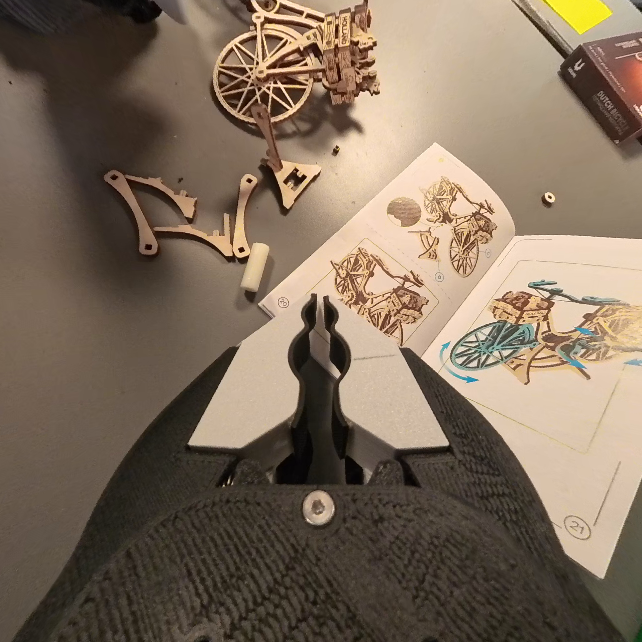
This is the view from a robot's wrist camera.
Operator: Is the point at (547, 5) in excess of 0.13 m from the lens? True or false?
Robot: True
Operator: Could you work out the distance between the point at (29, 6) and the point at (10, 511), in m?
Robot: 0.293 m
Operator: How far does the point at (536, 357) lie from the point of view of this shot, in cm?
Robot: 12.9 cm
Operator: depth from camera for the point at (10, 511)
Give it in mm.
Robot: 111 mm
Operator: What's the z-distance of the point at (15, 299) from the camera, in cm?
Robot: 13.1 cm
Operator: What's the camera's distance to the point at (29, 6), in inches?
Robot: 6.8 in
